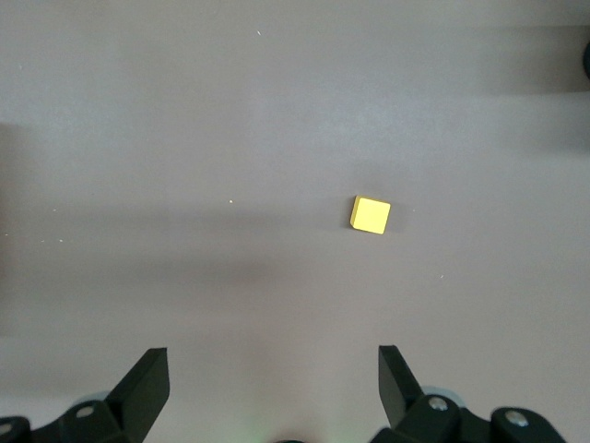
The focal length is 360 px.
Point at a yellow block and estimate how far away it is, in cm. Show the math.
Location: (370, 212)
Edges: (353, 211), (386, 219)
Apparent span = √((386 − 353)² + (219 − 211)²) = 34 px
True span ≈ 5.3 cm
Depth = focal length × true span ÷ apparent span = 360 × 5.3 ÷ 34 = 56.1 cm
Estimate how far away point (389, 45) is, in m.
0.559
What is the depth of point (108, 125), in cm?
59.4
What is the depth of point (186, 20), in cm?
56.1
